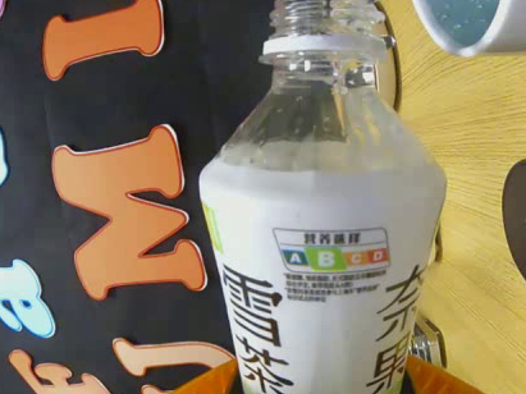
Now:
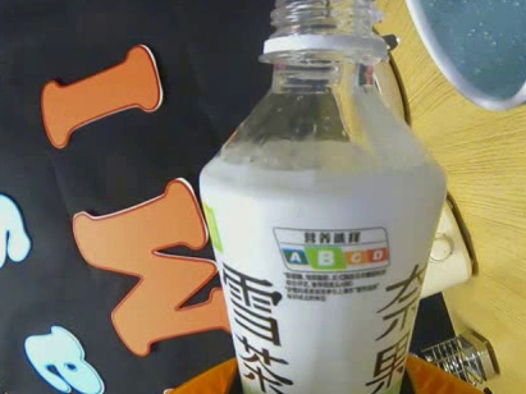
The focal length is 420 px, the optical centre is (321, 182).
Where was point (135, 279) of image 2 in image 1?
[104, 220]
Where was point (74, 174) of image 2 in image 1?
[63, 108]
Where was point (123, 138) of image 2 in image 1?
[117, 79]
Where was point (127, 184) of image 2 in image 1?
[113, 123]
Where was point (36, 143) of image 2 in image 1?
[31, 74]
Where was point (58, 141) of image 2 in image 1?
[53, 73]
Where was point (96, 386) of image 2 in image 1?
[48, 327]
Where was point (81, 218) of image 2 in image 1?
[61, 151]
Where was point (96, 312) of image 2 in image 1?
[60, 250]
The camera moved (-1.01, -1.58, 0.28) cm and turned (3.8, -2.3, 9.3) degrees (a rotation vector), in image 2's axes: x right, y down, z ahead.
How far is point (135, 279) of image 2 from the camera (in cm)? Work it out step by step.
Match in image 1: (104, 220)
Lens distortion: too large to triangulate
Depth ≈ 75.6 cm
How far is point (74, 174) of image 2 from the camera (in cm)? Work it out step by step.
Match in image 1: (63, 108)
Lens distortion: too large to triangulate
Depth ≈ 75.4 cm
